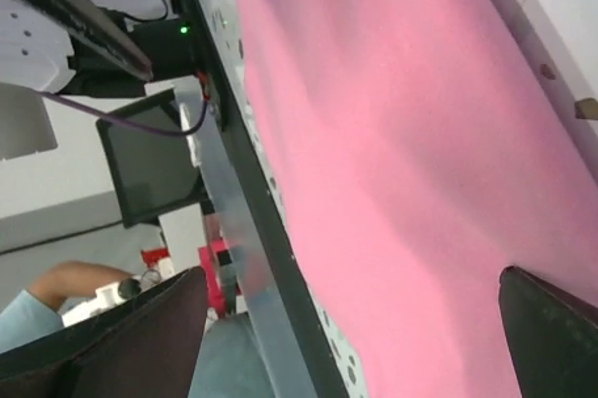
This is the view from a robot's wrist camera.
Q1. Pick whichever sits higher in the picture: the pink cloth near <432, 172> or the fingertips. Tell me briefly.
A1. In the picture, the pink cloth near <432, 172> appears higher than the fingertips.

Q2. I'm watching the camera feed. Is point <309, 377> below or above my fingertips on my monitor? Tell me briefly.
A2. Point <309, 377> appears below the fingertips in the photo.

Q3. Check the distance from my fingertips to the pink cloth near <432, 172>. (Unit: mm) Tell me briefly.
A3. I'd put it at 40 mm.

